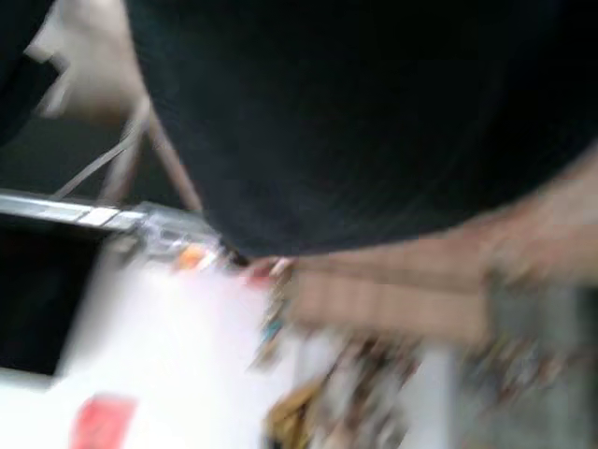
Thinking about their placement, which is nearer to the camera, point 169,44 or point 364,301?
point 169,44

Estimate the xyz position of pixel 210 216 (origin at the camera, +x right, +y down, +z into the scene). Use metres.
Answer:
(-0.020, -0.003, 0.085)

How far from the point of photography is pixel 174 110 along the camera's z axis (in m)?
0.069

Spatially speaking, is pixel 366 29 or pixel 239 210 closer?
pixel 366 29

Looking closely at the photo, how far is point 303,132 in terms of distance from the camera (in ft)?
0.206

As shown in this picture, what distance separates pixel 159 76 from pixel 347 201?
40 mm

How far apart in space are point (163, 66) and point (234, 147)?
0.017 m

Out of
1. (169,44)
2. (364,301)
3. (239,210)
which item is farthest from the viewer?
(364,301)

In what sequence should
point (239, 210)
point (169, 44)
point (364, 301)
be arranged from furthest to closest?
point (364, 301), point (239, 210), point (169, 44)

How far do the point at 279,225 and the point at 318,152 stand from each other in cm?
2.0

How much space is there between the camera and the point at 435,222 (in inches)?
2.45

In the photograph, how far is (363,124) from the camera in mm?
61

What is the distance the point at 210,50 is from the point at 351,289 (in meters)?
1.041

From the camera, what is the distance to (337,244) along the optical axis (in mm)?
78

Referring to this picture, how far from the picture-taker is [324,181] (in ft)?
0.219

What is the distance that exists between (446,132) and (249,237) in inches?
1.80

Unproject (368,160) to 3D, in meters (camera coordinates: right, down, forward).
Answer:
(0.012, -0.012, 0.063)

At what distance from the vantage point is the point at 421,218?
0.064 metres

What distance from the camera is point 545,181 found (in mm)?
62

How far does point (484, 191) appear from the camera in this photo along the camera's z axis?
6.3cm

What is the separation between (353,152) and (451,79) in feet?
0.062

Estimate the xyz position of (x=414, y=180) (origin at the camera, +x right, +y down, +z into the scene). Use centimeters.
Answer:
(2.0, -0.9, 6.4)
